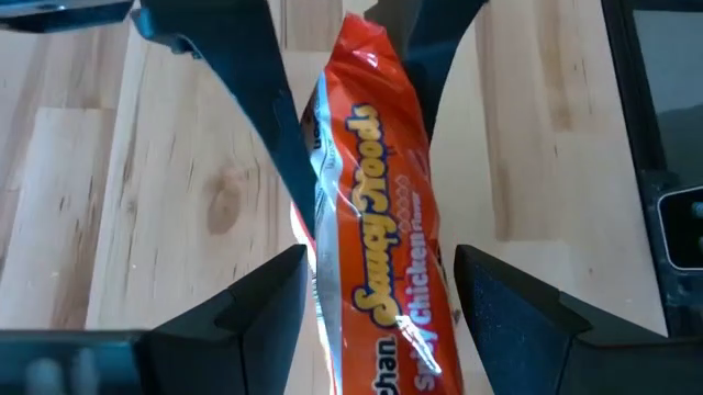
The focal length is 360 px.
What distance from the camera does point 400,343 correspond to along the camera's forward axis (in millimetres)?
82

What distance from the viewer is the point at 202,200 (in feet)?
0.651

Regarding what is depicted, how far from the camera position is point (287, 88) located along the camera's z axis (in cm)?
9.3

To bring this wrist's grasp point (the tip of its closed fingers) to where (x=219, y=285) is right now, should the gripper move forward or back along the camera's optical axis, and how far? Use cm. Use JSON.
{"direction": "forward", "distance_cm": 7.9}

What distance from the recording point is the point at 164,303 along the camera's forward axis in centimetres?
18.4

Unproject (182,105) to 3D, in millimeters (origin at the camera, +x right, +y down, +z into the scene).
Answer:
(-102, -56, 210)

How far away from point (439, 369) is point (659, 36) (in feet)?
0.975

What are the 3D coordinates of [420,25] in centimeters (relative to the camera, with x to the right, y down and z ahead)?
(1.7, -4.6, 9.3)

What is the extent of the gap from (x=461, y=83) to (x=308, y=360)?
0.188 metres

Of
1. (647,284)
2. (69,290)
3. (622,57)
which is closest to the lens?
(69,290)

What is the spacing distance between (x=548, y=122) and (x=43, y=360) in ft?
0.833

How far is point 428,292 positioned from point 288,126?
0.187ft

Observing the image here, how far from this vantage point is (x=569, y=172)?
0.716 ft

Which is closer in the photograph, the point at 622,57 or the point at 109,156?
the point at 109,156

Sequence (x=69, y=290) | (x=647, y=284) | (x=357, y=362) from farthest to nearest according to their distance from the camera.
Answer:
(x=647, y=284) → (x=69, y=290) → (x=357, y=362)

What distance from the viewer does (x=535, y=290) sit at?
0.249 feet

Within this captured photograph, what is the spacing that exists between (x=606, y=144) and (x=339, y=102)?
211mm

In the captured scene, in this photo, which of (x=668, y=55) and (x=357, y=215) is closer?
(x=357, y=215)

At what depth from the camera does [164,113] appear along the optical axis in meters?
0.208

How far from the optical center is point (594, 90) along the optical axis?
233 millimetres

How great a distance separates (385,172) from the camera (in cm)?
9.0

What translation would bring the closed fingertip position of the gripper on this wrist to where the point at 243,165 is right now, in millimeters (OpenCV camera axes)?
(-74, -39, 95)

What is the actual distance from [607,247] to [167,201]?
25.6 centimetres

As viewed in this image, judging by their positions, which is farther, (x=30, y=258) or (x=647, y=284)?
(x=647, y=284)

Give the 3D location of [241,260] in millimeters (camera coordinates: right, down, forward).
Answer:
(-61, 32, 192)

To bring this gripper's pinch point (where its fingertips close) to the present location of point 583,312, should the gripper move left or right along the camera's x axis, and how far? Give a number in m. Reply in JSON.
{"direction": "right", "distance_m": 0.033}

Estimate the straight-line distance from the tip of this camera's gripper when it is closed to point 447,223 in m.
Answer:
0.106
